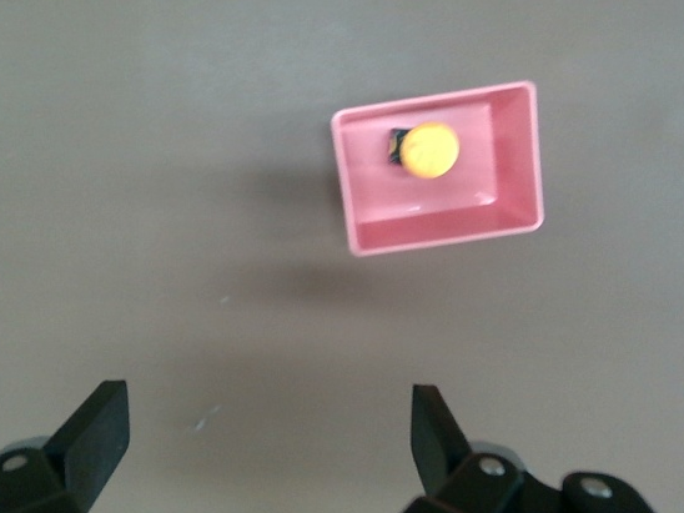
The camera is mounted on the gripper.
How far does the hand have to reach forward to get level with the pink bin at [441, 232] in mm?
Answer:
about 224 mm
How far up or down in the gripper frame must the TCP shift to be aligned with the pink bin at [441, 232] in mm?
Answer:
up 24 mm
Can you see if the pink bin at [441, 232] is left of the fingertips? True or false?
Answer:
false
